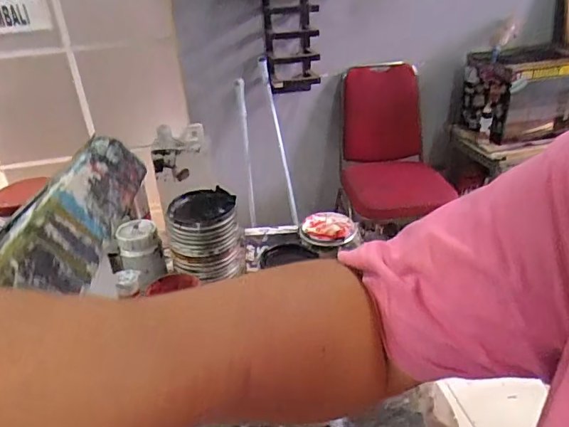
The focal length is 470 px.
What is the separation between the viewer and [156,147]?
746 millimetres

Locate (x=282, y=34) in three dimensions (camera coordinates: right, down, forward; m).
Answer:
(-0.009, -0.654, 1.734)

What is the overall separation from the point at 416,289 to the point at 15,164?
7.212 feet

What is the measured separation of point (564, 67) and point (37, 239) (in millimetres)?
2331

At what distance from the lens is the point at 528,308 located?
25.3 cm

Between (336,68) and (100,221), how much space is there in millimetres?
1927

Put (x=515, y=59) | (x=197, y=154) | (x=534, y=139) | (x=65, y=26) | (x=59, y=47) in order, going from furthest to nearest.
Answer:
1. (x=515, y=59)
2. (x=534, y=139)
3. (x=65, y=26)
4. (x=59, y=47)
5. (x=197, y=154)

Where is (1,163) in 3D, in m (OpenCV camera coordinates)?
(-1.245, -0.221, 2.087)

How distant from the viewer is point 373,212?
6.007ft

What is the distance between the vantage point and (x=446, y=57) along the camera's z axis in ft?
7.647

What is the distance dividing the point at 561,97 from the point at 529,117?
156 mm

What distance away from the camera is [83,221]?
233 millimetres

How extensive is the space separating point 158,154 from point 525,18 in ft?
7.353

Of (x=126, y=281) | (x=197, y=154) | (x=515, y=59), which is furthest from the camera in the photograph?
(x=515, y=59)

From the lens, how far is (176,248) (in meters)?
0.699

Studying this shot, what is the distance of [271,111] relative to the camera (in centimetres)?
195.9

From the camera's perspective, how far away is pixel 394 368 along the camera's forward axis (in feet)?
0.969

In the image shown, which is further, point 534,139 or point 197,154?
point 534,139

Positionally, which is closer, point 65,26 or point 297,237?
point 297,237

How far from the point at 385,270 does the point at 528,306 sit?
8.0 centimetres

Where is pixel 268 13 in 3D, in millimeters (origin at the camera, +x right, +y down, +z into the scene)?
(-53, -655, 1556)

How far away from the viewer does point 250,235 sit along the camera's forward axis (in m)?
0.905

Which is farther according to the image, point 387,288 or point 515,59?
point 515,59
